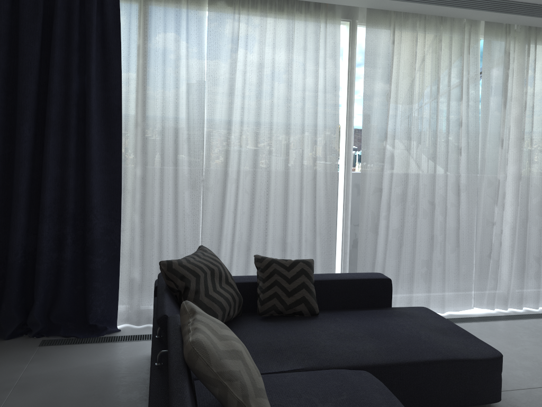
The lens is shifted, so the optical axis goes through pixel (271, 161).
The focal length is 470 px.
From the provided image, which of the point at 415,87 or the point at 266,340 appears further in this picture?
the point at 415,87

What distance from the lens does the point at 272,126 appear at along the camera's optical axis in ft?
12.2

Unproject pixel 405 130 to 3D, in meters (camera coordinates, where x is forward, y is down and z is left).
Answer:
(3.94, -0.27, -1.13)

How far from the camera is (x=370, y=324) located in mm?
2837

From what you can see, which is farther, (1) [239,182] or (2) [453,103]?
(2) [453,103]

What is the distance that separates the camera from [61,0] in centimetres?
329

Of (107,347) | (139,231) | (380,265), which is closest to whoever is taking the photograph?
(107,347)

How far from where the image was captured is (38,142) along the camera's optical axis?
3339 millimetres

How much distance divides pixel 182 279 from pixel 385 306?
1536 millimetres

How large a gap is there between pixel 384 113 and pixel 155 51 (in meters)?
1.89

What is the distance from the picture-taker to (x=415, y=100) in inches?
157

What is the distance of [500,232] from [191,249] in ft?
8.94

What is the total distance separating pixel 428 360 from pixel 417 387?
0.49ft

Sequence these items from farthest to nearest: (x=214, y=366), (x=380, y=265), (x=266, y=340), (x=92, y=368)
(x=380, y=265) > (x=92, y=368) > (x=266, y=340) > (x=214, y=366)

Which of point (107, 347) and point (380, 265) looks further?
point (380, 265)

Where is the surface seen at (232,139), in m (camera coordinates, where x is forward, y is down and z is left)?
(3.68, -0.18, 0.31)

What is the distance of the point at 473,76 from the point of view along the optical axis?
4.09 meters

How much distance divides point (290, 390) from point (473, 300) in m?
2.73

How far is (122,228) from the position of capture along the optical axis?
11.5 feet

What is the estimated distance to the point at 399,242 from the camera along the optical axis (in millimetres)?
3938

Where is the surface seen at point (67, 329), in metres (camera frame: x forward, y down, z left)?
(3.37, 1.21, 1.46)

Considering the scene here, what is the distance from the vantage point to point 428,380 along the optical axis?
2.43 metres

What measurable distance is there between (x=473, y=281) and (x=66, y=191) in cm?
345
